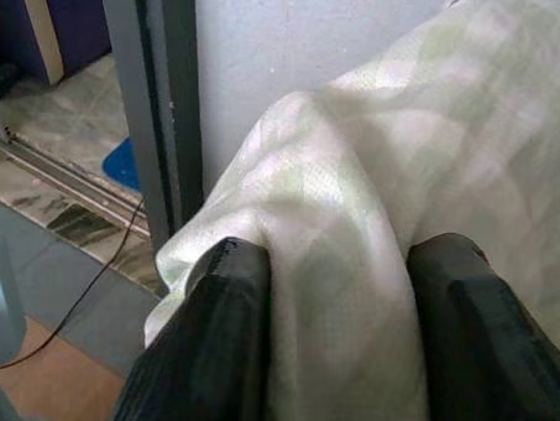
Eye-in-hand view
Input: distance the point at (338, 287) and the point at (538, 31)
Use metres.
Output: ~0.118 m
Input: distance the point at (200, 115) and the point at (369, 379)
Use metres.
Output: ~0.623 m
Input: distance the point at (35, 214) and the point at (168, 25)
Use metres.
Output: ~0.717 m
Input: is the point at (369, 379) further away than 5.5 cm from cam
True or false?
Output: True
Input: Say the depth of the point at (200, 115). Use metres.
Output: ~0.669 m
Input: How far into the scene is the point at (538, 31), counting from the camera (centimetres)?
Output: ~14.8 cm
